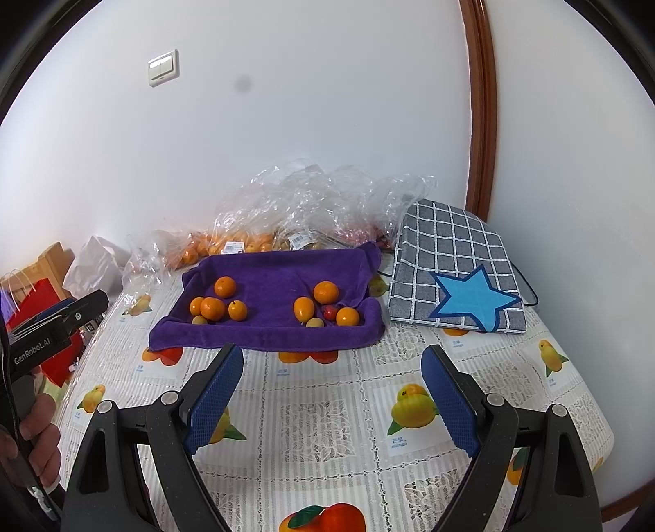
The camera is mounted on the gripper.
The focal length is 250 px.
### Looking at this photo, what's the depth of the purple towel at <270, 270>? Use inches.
19.5 in

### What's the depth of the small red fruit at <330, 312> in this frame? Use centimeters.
36.9 cm

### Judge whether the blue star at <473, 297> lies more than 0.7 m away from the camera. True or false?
false

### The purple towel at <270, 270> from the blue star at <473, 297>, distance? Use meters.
0.380 m

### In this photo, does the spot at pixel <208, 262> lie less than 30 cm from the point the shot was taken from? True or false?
false

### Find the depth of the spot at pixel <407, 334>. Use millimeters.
349 mm

